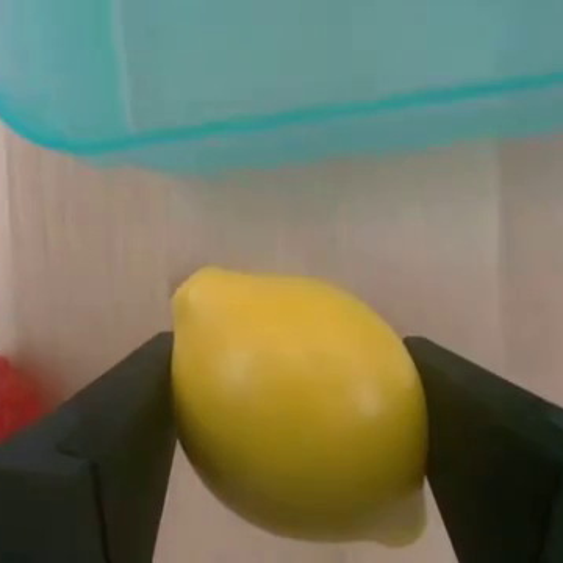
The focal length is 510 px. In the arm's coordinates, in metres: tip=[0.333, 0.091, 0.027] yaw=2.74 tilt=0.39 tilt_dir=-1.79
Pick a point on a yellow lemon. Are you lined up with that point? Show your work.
Yellow lemon: pixel (299, 385)
Spot straight below the gripper: (299, 364)
Error right in the picture ≈ -0.001 m
Error up in the picture ≈ 0.001 m
Picture right, in the arm's axes = (cos(yaw), sin(yaw)) = (cos(2.74), sin(2.74)) = (-0.920, 0.391)
Picture up, in the arm's axes = (-sin(yaw), cos(yaw)) = (-0.391, -0.920)
Move = error right × picture right + error up × picture up = -0.001 × (-0.920, 0.391) + 0.001 × (-0.391, -0.920) = (0.001, -0.001) m
Target = tip + move = (0.333, 0.091) + (0.001, -0.001) = (0.334, 0.090) m
Length of the move = √(0.001² + (-0.001)²) = 0.001 m
Lined up (within 0.02 m)? 0.001 < 0.02, so yes
